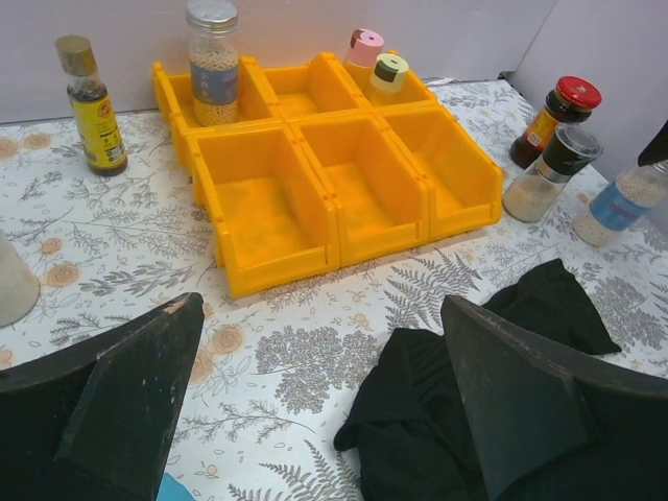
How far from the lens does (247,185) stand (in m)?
0.516

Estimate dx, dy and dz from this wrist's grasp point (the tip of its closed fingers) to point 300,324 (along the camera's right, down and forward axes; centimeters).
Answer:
(-2.5, 5.4, 27.7)

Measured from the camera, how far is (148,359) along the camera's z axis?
10.6 centimetres

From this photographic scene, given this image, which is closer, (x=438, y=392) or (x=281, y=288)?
(x=438, y=392)

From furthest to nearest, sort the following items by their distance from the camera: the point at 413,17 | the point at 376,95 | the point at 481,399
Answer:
the point at 413,17 → the point at 376,95 → the point at 481,399

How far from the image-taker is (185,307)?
13.3cm

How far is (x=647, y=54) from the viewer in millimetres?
651

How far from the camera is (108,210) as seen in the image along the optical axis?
0.457 meters

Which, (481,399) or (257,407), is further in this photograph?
(257,407)

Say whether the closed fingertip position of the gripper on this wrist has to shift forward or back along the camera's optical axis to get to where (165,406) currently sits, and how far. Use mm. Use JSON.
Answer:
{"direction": "back", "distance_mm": 32}

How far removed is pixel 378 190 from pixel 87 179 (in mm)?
357

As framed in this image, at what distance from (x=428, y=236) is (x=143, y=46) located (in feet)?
1.432

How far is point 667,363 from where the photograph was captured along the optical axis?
49.7cm

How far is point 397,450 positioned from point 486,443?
24.3cm

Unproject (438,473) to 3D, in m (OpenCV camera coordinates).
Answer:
(0.089, 0.173, 0.321)

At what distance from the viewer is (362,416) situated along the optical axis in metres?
0.346

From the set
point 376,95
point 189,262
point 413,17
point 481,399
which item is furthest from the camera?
point 413,17

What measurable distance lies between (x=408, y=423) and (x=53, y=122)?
548mm

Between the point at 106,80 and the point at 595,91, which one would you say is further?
the point at 595,91

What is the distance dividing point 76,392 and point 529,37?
975 mm

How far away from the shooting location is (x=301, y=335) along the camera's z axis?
41.9 cm

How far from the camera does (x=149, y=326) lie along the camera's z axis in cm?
10.8

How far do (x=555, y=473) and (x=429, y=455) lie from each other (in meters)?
0.283

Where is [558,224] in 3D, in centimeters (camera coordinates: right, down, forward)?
(34.7, -4.4, 60.4)

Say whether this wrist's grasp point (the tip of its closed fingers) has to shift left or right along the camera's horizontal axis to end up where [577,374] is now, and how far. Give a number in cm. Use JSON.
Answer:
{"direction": "right", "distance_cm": 4.9}

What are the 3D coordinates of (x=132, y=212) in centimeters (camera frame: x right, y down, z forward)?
(-22.0, -4.8, 46.3)

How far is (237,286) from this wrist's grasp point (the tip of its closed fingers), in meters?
0.263
